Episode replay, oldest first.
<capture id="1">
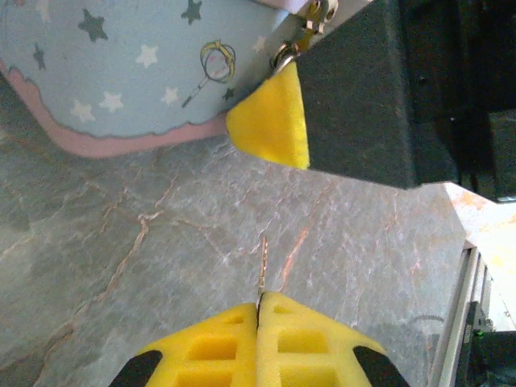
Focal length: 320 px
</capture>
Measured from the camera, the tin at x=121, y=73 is 10.3 cm away.
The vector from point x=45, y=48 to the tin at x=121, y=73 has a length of 2.2 cm.
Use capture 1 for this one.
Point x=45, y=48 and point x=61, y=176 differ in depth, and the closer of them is point x=45, y=48.
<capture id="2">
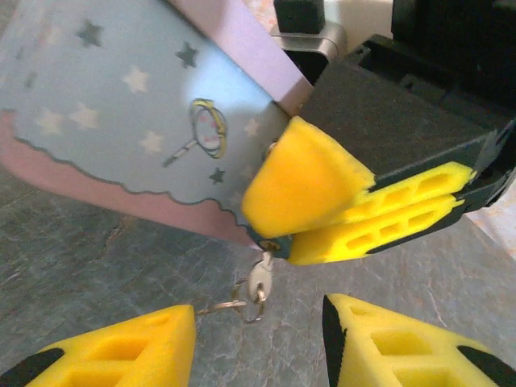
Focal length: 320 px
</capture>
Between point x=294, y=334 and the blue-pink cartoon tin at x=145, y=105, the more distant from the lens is point x=294, y=334.
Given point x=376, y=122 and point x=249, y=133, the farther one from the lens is point x=249, y=133.
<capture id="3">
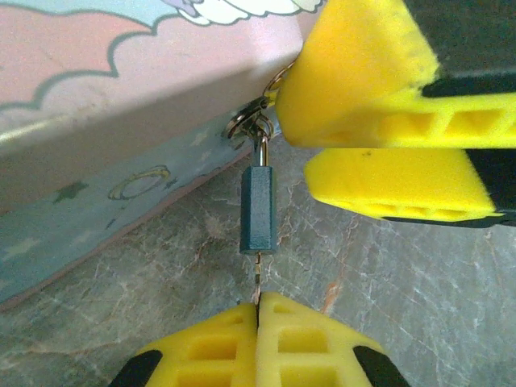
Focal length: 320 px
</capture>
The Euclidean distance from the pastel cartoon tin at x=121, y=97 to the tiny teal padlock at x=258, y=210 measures 5.1 cm.
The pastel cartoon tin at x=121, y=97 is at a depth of 4.7 cm.
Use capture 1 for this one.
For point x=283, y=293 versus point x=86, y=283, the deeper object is point x=283, y=293.
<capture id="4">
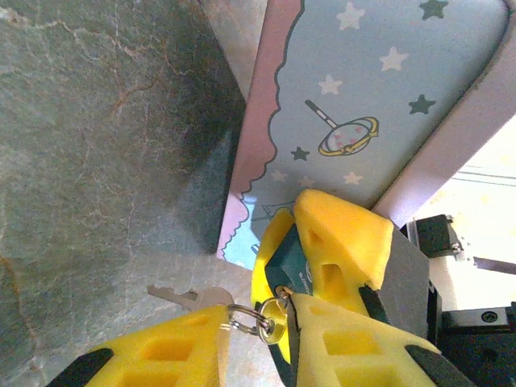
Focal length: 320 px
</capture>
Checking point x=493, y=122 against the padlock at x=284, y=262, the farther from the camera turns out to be the padlock at x=284, y=262.
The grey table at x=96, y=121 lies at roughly 9.7 cm from the camera.
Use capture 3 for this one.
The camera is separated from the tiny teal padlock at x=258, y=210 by 8.9 cm.
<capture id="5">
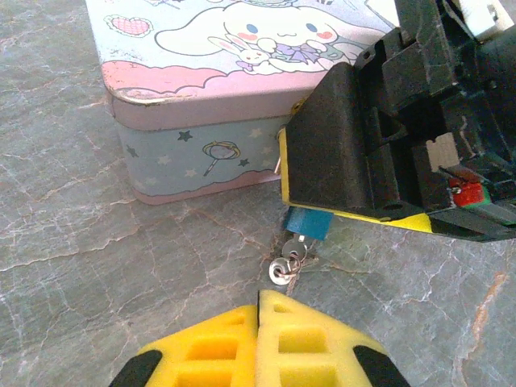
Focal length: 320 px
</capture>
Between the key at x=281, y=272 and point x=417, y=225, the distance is 6.9 cm.
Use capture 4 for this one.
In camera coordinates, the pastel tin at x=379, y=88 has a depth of 9.5 cm.
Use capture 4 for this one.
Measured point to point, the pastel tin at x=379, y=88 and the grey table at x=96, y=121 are 8.6 cm apart.
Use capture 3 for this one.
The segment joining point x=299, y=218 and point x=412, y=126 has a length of 8.6 cm.
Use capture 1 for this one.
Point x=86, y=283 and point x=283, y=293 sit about 12.2 cm from each other.
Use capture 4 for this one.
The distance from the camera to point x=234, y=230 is 17.2 cm.
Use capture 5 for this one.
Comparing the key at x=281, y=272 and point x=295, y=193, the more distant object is the key at x=281, y=272.
